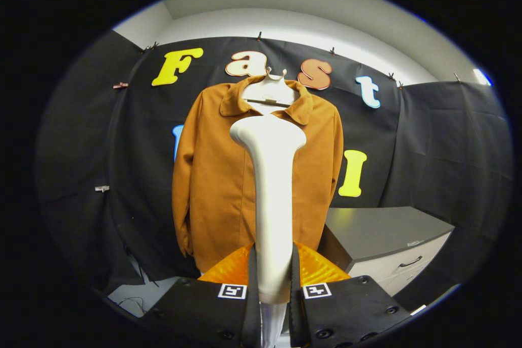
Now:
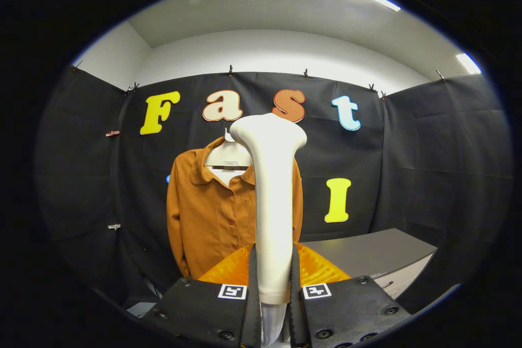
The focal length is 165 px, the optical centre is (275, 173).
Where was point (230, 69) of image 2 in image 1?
[259, 35]
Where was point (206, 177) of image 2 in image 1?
[242, 106]
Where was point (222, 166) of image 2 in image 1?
[259, 101]
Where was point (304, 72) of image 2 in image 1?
[331, 50]
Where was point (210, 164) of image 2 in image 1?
[245, 98]
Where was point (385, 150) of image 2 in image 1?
[399, 133]
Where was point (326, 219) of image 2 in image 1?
[340, 192]
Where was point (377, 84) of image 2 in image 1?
[396, 74]
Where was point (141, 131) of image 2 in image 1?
[154, 82]
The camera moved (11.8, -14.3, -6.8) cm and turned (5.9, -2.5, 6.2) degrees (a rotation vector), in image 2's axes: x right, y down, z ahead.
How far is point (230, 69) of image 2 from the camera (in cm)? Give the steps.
Match in image 1: (259, 35)
Lens distortion: too large to triangulate
Depth ≈ 85.1 cm
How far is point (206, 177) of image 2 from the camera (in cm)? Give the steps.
Match in image 1: (242, 106)
Lens distortion: too large to triangulate
Depth ≈ 43.8 cm
